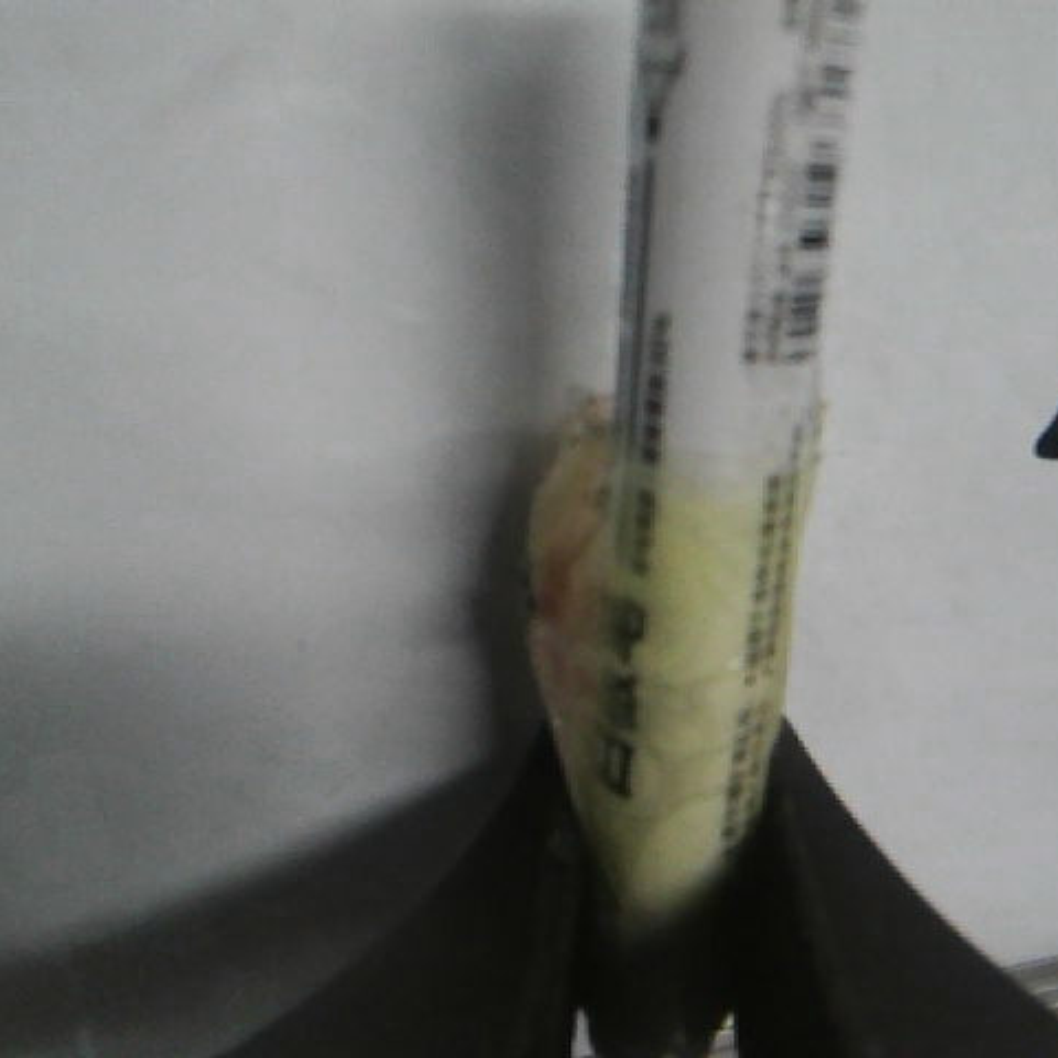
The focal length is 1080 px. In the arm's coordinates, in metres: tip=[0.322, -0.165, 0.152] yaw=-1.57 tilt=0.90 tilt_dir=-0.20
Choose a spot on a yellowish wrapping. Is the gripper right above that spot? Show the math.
Yellowish wrapping: pixel (668, 662)
Going straight down, the gripper lands at: (665, 794)
Error right in the image ≈ -0.010 m
Error up in the image ≈ 0.002 m
Image right, in the arm's axes = (cos(yaw), sin(yaw)) = (cos(-1.57), sin(-1.57)) = (0.001, -1.000)
Image up, in the arm's axes = (-sin(yaw), cos(yaw)) = (1.000, 0.001)
Move = error right × image right + error up × image up = -0.010 × (0.001, -1.000) + 0.002 × (1.000, 0.001) = (0.002, 0.010) m
Target = tip + move = (0.322, -0.165) + (0.002, 0.010) = (0.324, -0.155) m
Length of the move = √(0.002² + 0.010²) = 0.010 m
Lined up (within 0.02 m)? 0.010 < 0.02, so yes
